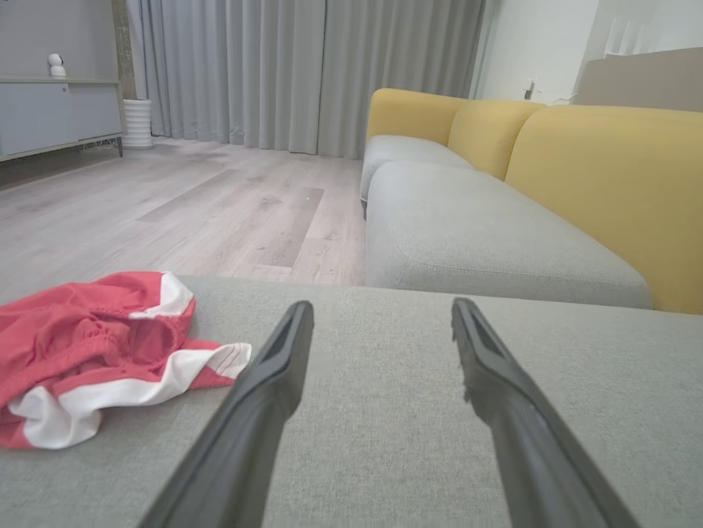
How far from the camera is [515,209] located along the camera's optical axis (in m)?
0.983

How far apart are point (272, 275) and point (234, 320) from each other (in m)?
0.908

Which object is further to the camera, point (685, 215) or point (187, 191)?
point (187, 191)

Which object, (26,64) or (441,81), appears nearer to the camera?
(26,64)

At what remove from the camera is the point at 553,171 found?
3.995 ft

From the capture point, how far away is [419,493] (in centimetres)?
21.4

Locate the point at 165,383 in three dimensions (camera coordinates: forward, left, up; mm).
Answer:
(257, 131, -84)

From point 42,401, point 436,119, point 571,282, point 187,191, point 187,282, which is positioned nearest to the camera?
point 42,401

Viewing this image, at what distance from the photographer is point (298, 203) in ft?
6.916

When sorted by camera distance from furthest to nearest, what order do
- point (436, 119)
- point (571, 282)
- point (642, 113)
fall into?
point (436, 119) > point (642, 113) > point (571, 282)

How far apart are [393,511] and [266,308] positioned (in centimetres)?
25.6

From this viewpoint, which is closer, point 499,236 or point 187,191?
point 499,236

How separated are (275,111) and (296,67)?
45.8 cm

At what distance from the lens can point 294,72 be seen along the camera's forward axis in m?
3.533

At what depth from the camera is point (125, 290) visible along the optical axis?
1.142ft

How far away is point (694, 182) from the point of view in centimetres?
66.2

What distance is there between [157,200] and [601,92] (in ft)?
7.126

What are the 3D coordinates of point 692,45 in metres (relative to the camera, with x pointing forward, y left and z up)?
(1.254, -1.321, 0.857)

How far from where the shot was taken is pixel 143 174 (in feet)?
7.787

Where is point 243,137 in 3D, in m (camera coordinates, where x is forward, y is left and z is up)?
(3.803, 1.098, 1.294)

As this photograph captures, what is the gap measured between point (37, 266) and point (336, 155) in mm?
3014

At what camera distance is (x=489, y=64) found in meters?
2.980

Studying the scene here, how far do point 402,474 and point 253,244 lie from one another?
136.3 centimetres
